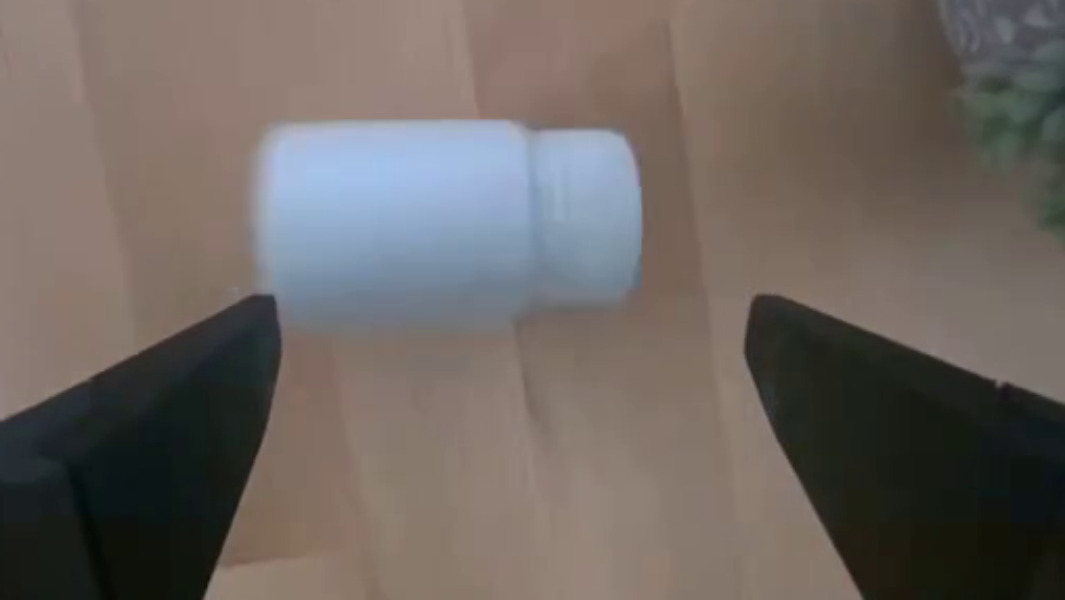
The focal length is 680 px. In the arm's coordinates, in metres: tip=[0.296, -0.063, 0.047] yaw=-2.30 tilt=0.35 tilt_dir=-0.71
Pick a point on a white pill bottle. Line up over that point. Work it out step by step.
White pill bottle: pixel (441, 219)
Spot straight below the gripper: (480, 294)
Offset right in the image: about -0.010 m
Offset up in the image: about 0.019 m
Image right, in the arm's axes = (cos(yaw), sin(yaw)) = (cos(-2.30), sin(-2.30)) = (-0.666, -0.746)
Image up, in the arm's axes = (-sin(yaw), cos(yaw)) = (0.746, -0.666)
Move = offset right * image right + offset up * image up = -0.010 * (-0.666, -0.746) + 0.019 * (0.746, -0.666) = (0.021, -0.005) m
Goal = tip + move = (0.296, -0.063) + (0.021, -0.005) = (0.317, -0.068) m
Length of the move = sqrt(0.021^2 + (-0.005)^2) = 0.022 m
Lined up to begin with (within 0.02 m)? 0.022 >= 0.02, so no
